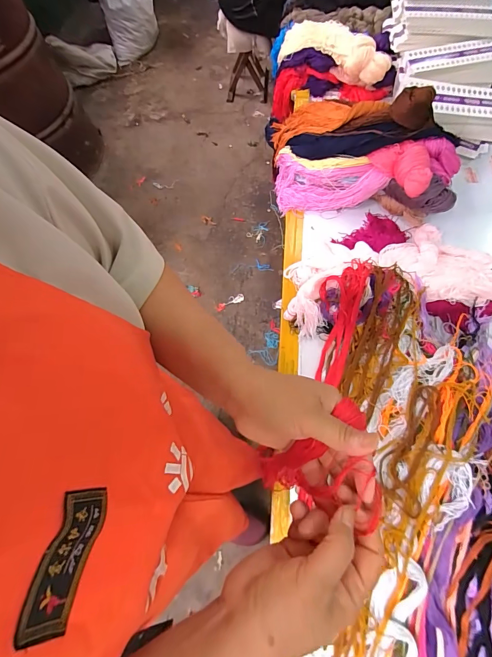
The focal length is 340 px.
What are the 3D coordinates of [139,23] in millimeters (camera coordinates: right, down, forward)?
(-621, -1836, 1820)

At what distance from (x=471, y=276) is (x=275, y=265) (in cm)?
93.1

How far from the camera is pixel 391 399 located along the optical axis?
0.611 m

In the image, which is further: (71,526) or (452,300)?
(452,300)

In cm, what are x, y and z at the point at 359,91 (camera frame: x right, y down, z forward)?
(35.7, -73.9, 90.1)

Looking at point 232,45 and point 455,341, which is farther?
point 232,45

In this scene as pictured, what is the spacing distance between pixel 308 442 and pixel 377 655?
0.443m

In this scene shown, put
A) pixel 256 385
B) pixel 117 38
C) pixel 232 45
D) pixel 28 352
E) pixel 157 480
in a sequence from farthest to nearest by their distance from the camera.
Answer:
pixel 117 38 → pixel 232 45 → pixel 256 385 → pixel 157 480 → pixel 28 352

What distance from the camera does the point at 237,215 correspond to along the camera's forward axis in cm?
159.9

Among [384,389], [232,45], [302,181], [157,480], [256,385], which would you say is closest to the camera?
[157,480]

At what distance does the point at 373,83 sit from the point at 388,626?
1.214 meters

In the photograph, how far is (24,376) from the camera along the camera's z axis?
18.6cm

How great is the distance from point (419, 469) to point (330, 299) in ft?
1.107

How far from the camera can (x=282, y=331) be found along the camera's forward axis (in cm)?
72.4

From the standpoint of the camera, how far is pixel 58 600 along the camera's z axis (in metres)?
0.198

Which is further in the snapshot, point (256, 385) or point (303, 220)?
point (303, 220)

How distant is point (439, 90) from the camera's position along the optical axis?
2.446ft

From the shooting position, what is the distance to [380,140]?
659mm

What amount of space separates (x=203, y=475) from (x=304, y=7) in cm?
139.4

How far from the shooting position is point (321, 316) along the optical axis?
699mm

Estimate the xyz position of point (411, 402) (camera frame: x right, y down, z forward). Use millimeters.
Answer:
(304, 124, 598)

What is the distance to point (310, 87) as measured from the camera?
94.4 centimetres

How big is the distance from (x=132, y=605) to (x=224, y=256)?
1402mm
